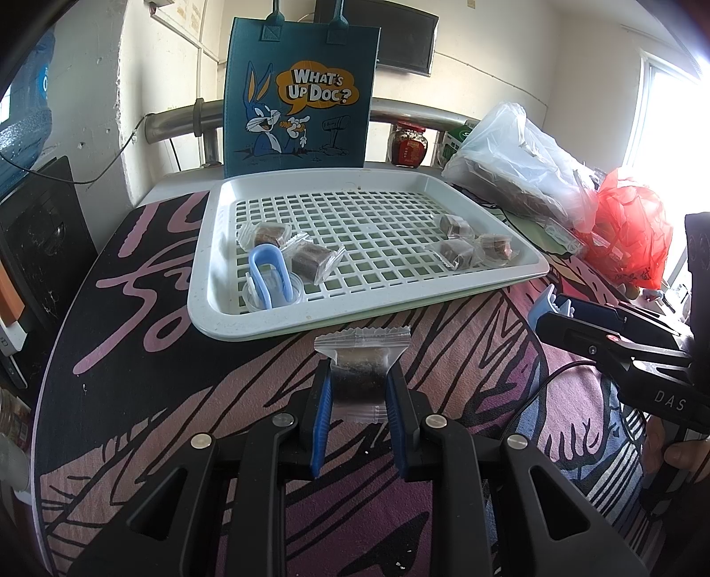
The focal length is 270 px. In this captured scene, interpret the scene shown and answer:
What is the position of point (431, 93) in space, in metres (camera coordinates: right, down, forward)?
(0.486, -1.326, 1.359)

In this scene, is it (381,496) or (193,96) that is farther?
(193,96)

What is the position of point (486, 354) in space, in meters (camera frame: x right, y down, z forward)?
(0.095, 0.041, 0.181)

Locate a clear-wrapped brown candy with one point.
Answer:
(358,371)

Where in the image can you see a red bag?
[630,231]

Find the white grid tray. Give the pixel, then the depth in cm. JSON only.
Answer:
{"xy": [213, 284], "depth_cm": 15.9}

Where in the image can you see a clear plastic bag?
[515, 173]

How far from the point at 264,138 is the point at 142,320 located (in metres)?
0.36

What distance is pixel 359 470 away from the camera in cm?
11.6

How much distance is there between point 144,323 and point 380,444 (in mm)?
184

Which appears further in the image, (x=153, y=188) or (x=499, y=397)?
(x=153, y=188)

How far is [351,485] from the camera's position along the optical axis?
0.361ft

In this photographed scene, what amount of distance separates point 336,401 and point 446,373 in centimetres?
8.7

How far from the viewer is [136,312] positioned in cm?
16.4

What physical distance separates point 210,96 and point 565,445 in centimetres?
146.1

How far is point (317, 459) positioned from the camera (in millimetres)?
68

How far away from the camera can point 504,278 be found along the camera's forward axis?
0.625 ft

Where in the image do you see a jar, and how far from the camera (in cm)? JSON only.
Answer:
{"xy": [407, 144], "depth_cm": 50.5}

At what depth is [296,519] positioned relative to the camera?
0.305ft

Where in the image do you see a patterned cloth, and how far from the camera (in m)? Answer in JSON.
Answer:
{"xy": [133, 364], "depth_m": 0.133}

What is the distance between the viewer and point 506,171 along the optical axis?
16.27 inches

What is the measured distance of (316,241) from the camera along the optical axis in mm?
243
